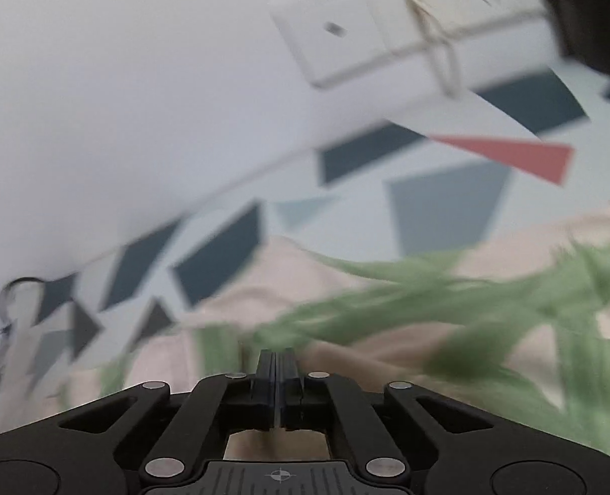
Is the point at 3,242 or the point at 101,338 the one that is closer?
the point at 101,338

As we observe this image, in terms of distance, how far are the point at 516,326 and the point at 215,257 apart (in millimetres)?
253

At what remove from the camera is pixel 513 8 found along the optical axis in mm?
293

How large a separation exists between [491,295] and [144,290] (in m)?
0.310

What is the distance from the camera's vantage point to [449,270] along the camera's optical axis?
215 millimetres

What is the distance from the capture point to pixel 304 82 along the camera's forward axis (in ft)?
1.137

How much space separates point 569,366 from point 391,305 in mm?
106

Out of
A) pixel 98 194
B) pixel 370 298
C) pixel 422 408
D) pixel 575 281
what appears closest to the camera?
pixel 422 408

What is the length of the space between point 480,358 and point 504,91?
29.2 cm

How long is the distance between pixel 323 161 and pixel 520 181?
0.193m

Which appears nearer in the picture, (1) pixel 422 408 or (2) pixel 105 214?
(1) pixel 422 408

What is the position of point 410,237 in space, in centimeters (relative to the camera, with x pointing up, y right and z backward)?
(0.7, 7.1, -24.9)

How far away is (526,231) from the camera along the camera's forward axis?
207 mm

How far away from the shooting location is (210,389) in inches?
3.34

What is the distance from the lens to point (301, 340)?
0.678ft

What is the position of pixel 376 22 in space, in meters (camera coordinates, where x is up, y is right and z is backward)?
(0.216, 0.072, -0.310)

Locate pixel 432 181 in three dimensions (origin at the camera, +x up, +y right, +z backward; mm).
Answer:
(51, 100, -278)

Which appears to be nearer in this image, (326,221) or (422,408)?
(422,408)

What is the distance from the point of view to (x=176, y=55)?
31.4 cm

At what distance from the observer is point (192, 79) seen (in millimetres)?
333

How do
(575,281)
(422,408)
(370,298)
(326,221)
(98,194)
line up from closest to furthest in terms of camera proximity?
1. (422,408)
2. (575,281)
3. (370,298)
4. (326,221)
5. (98,194)

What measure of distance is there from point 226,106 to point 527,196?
0.284m

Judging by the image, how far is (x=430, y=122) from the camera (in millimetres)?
336
